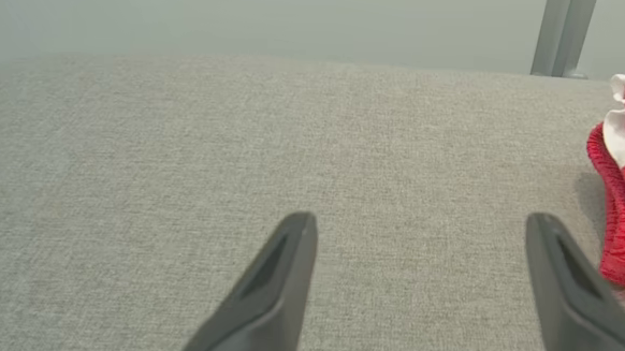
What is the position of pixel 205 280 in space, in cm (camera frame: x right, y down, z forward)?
(-4.1, 4.2, 21.7)

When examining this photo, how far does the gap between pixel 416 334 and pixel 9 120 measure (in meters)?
0.268

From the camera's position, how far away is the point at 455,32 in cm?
65.3

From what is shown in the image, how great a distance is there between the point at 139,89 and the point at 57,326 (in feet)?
0.620

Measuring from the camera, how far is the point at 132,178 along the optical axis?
0.897 feet

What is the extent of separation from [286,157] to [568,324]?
216 mm

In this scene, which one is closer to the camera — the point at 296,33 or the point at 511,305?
the point at 511,305

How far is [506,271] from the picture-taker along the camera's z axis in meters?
0.211

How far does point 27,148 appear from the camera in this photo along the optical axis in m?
0.303

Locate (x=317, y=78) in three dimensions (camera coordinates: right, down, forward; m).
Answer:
(0.005, -0.066, 0.373)

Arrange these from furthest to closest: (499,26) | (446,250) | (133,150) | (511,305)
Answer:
(499,26)
(133,150)
(446,250)
(511,305)

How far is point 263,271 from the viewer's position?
9.3cm

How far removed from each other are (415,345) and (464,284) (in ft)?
0.119

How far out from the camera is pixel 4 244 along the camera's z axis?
242 mm

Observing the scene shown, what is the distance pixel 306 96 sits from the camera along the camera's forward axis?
34.5cm

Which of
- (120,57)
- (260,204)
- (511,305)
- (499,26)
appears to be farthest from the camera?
(499,26)

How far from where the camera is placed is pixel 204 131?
1.006 ft

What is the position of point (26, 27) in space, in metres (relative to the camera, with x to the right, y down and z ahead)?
(-0.352, -0.184, 0.725)

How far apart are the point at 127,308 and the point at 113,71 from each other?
0.725 ft

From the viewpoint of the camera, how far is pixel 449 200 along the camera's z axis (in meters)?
0.249

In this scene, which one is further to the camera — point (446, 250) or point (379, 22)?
point (379, 22)

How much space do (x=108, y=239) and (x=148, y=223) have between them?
0.056 feet
